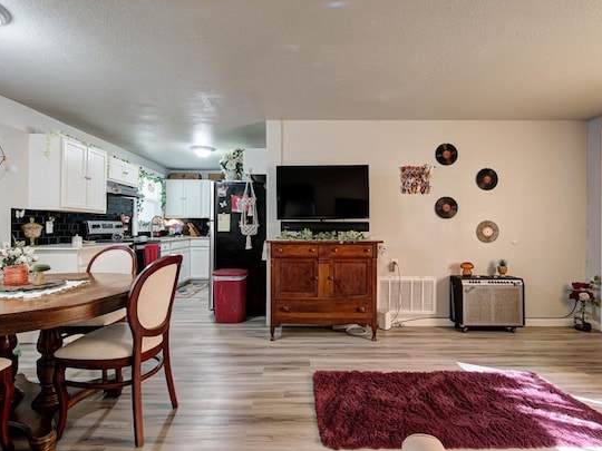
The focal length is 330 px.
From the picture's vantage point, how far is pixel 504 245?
3.96 m

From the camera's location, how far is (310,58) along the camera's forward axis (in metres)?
2.47

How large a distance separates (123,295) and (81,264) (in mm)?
2097

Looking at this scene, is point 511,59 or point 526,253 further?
point 526,253

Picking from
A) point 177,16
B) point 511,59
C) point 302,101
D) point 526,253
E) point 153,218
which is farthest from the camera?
point 153,218

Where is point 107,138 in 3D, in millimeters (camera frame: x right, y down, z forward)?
(-2806, -1261, 4759)

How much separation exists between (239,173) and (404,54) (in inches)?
104

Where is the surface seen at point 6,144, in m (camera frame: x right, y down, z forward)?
(-2.92, -0.81, 3.25)

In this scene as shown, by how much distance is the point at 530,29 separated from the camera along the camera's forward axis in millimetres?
2110

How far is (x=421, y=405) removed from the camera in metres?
2.12

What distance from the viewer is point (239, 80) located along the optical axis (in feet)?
9.34

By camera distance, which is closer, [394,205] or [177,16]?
[177,16]

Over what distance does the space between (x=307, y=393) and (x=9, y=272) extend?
6.61ft

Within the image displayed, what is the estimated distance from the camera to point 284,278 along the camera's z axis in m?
3.42

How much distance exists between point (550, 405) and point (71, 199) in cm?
472

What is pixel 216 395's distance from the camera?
227 cm

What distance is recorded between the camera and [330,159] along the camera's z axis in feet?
13.0

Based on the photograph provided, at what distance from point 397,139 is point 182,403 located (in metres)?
3.46

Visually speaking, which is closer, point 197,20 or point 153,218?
point 197,20

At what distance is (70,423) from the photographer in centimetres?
193

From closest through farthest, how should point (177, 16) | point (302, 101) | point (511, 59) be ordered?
point (177, 16) → point (511, 59) → point (302, 101)

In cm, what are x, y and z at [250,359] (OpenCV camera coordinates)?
(-45, 120, 293)

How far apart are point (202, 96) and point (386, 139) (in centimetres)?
215
